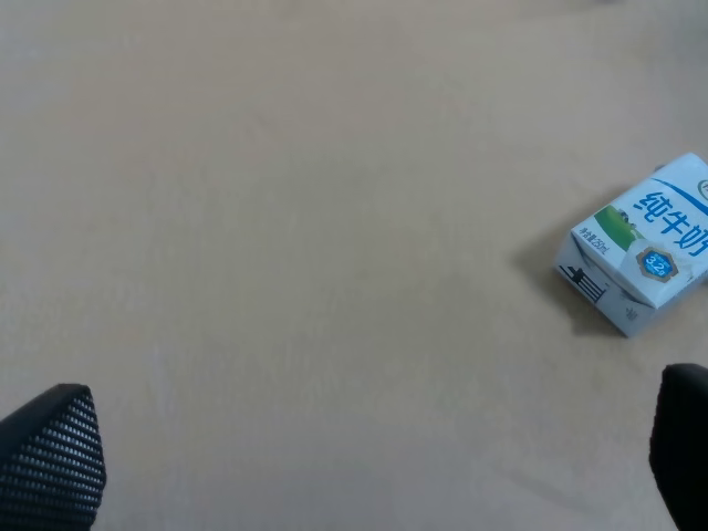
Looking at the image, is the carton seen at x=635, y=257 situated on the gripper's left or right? right
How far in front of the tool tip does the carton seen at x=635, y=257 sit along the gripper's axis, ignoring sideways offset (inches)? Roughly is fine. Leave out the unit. 10
